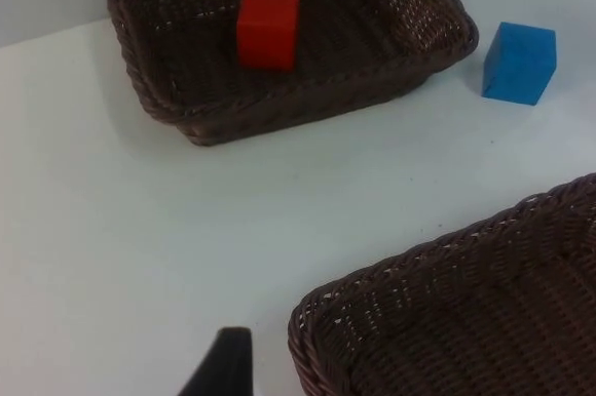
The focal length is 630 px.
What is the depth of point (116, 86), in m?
0.591
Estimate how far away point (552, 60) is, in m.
0.550
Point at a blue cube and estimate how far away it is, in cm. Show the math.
Pixel: (521, 60)
Edges: (514, 102), (527, 26)
Size in the image = sqrt((527 - 514)^2 + (102 - 26)^2) = 77 px
True size: about 6.8 cm
Depth = focal length * true size / size in the image = 630 * 6.8 / 77 = 55.6 cm
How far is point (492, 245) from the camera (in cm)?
44.2
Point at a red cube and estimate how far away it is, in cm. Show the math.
Pixel: (268, 16)
Edges: (236, 26), (295, 31)
Size in the image = sqrt((295 - 236)^2 + (31 - 26)^2) = 59 px
True size: about 5.0 cm
Depth = focal length * true size / size in the image = 630 * 5.0 / 59 = 53.4 cm
